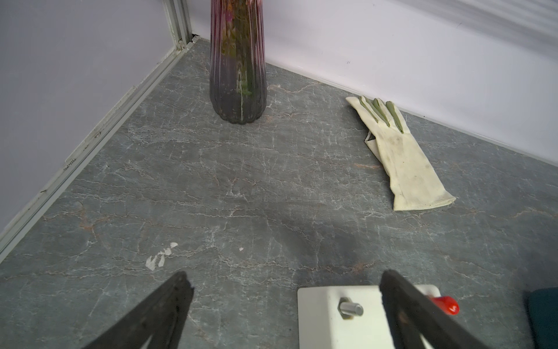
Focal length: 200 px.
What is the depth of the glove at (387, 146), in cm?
37.3
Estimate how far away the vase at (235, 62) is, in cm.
29.6
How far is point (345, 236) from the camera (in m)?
0.301
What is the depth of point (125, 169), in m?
0.289
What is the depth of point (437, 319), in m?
0.064
